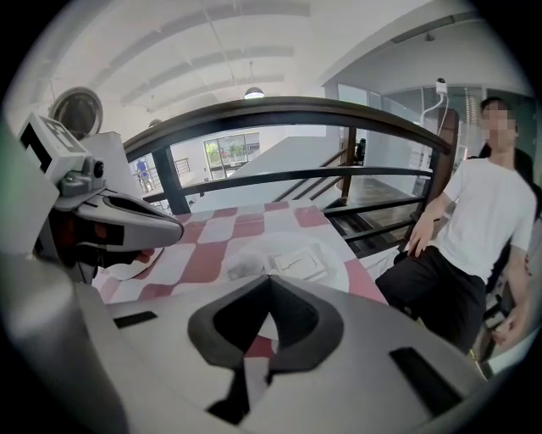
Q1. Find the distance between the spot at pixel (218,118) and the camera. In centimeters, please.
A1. ~28.5 cm.

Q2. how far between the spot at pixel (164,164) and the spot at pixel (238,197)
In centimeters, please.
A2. ~168.3 cm.

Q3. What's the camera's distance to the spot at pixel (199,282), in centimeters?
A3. ~15.5 cm.

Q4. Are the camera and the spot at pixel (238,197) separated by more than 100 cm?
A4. Yes.

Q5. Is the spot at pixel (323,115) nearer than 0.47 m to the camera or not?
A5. Yes.

